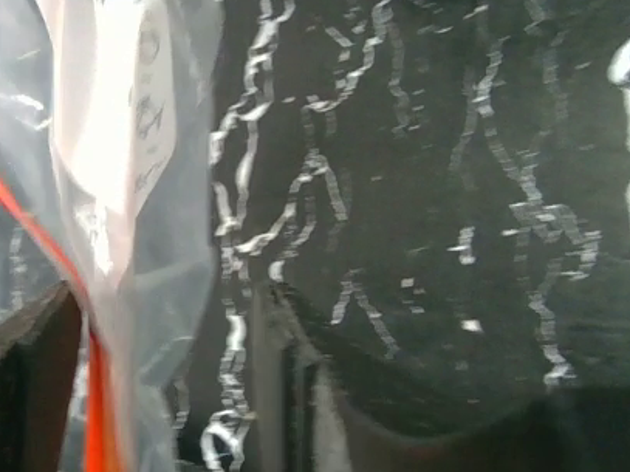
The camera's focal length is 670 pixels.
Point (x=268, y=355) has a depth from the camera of 0.134 m.
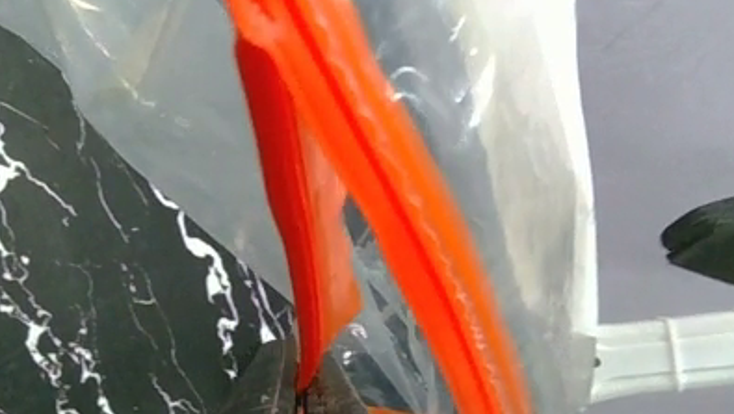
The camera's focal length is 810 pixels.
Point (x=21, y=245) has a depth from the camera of 0.410 m.
